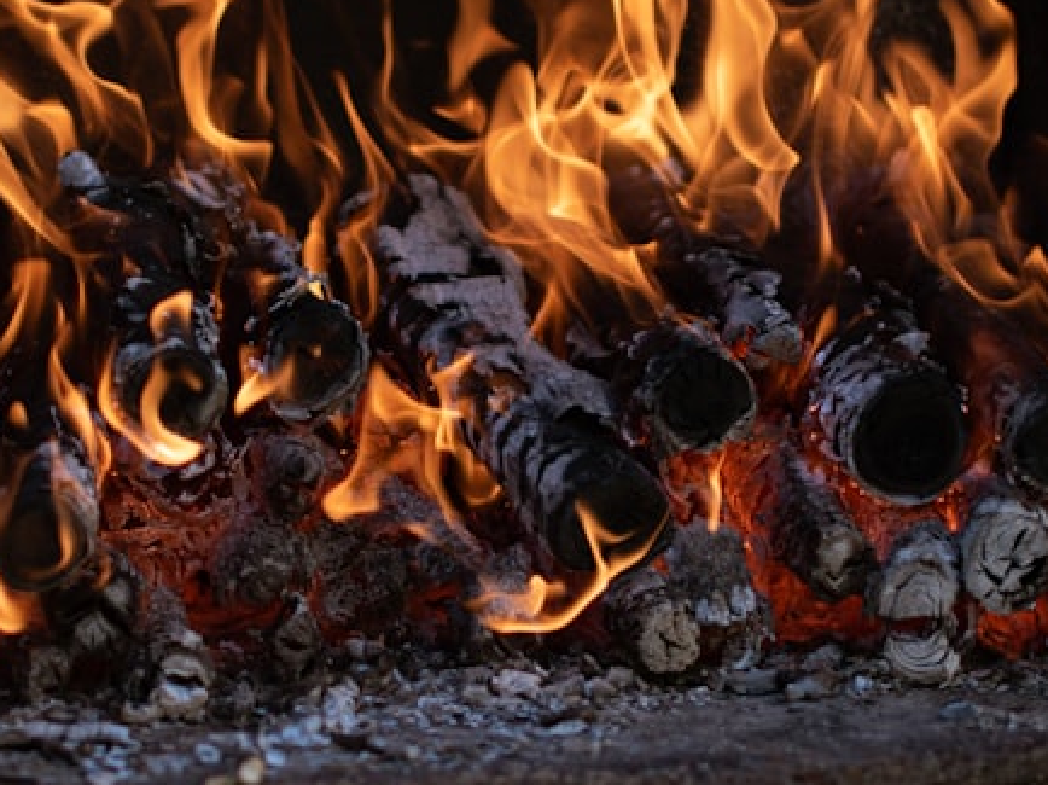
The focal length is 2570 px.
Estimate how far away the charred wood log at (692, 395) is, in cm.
249.4
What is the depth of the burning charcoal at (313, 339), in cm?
248.8
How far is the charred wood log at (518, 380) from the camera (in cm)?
257.2
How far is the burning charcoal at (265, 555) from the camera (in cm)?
242.2
